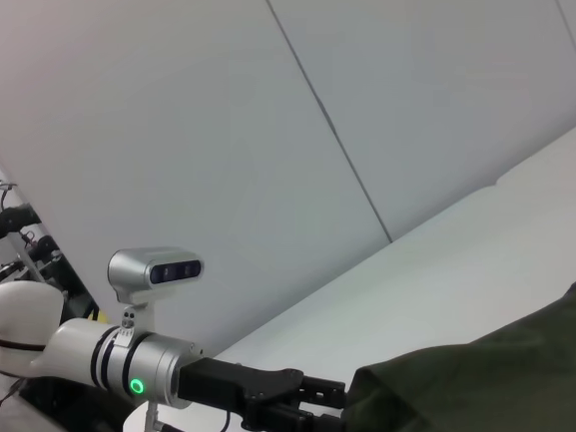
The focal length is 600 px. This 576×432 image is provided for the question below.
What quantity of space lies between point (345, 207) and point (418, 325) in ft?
0.929

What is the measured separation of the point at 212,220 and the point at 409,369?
40.3cm

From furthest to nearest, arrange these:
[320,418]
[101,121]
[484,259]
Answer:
[101,121] > [484,259] > [320,418]

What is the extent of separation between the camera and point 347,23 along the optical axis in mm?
826

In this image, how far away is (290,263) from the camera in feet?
2.819

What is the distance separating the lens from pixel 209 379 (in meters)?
0.499

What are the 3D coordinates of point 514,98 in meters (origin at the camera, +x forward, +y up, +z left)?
(0.909, 0.175, -0.336)

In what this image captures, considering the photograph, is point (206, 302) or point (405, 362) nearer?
point (405, 362)

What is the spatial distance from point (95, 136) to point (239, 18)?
0.781 ft

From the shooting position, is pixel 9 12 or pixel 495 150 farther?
pixel 495 150

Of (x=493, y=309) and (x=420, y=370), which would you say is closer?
(x=420, y=370)

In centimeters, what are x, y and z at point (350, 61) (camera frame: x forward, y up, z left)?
(83.6, 21.3, -8.6)

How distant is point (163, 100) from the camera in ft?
2.552

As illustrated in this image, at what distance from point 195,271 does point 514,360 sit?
0.295 m

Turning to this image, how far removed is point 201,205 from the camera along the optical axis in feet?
2.667

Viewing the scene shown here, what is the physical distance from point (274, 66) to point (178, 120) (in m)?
0.146

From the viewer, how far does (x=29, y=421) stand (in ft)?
4.991

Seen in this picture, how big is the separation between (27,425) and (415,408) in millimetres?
1343

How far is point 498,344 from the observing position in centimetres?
49.6

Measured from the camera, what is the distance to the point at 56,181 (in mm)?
763

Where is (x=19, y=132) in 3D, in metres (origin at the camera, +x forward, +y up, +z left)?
(0.743, 0.103, 0.328)

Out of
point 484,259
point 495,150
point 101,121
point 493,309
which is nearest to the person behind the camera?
point 493,309

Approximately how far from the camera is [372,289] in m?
0.761
